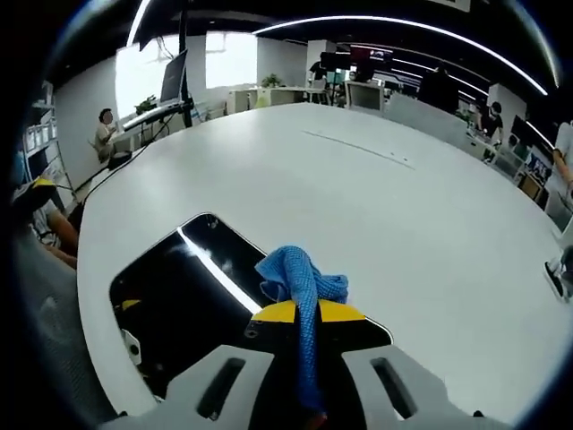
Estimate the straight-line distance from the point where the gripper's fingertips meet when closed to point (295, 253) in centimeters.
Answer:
3.2

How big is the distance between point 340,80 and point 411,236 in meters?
4.193

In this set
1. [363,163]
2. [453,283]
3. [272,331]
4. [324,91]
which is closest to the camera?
[272,331]

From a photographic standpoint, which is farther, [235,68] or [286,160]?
[235,68]

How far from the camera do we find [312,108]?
0.831m

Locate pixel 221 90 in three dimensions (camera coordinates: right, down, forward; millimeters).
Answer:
(-2022, -3297, 3823)

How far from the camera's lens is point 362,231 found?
0.190 metres

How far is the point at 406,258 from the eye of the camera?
16.1 centimetres

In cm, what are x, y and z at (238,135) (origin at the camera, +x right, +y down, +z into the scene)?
(-15.7, -20.9, 44.3)

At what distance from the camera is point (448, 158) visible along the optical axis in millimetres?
454

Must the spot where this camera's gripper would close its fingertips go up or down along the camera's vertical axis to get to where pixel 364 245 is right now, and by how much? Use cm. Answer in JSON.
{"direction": "up", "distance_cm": 2.6}

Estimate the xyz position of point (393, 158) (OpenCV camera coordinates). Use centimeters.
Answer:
(20.9, -12.6, 36.3)

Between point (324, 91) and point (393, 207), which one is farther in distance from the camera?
point (324, 91)

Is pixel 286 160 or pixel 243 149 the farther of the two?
pixel 243 149

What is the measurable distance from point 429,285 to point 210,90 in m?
5.346

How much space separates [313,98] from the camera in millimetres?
3738

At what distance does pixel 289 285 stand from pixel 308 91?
4.219 meters

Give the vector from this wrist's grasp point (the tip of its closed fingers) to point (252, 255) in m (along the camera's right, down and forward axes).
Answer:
(-0.051, -0.020, 0.030)

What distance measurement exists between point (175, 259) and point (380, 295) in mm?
185

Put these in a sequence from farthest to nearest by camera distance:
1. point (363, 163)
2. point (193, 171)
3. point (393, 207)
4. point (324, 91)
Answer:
1. point (324, 91)
2. point (363, 163)
3. point (193, 171)
4. point (393, 207)

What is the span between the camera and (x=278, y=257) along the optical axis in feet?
0.432

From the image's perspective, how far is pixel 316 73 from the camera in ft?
12.115

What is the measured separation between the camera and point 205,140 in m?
0.434

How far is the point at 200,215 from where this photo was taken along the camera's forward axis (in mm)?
196

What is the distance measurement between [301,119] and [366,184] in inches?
18.13

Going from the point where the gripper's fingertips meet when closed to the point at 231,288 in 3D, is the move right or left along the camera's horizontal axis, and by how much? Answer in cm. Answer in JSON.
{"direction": "left", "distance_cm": 6.4}

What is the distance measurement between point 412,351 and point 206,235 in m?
0.212
